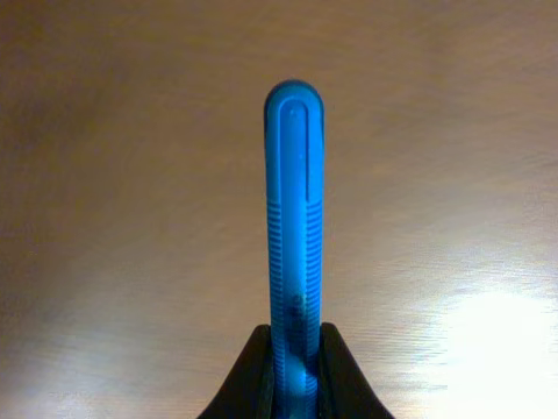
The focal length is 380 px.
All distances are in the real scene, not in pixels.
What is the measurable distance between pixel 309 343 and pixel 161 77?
0.15 metres

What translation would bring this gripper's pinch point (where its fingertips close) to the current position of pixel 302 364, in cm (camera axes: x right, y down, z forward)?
(0.1, -0.2, -1.7)

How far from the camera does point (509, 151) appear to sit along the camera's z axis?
0.20 meters

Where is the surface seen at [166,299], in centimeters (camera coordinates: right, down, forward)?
(-6.2, 5.0, 21.3)

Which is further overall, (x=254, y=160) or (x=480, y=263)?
(x=480, y=263)

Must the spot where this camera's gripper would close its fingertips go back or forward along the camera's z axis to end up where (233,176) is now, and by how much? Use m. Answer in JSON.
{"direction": "forward", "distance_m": 0.099}

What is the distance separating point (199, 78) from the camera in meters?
0.18

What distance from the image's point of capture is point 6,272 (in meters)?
0.20

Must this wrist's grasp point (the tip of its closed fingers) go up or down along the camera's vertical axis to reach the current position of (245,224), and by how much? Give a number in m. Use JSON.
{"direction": "up", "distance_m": 0.026}

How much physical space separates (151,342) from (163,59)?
0.502ft

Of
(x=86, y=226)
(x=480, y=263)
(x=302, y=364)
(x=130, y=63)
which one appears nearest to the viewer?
(x=302, y=364)

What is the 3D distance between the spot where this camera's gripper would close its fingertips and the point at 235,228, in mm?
114

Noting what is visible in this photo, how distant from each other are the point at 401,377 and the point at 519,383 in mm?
86

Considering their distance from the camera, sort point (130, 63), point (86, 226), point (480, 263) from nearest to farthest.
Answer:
point (130, 63) → point (86, 226) → point (480, 263)

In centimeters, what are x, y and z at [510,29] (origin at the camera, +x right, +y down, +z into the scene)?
(11.6, -9.0, 18.1)

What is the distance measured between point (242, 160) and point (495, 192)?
14.2 centimetres

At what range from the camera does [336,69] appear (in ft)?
0.60

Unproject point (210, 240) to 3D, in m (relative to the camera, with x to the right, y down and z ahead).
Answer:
(-0.036, 0.016, 0.204)

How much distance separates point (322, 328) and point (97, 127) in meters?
0.15

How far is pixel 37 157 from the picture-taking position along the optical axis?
18.7 centimetres

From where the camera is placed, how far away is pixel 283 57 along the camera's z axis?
0.18 m

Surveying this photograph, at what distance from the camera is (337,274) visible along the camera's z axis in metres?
0.21

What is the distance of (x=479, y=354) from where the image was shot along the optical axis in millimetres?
237

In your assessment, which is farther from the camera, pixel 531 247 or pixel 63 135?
pixel 531 247

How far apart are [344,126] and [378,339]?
0.430 ft

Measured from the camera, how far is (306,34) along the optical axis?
17.7 cm

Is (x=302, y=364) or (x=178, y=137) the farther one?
(x=178, y=137)
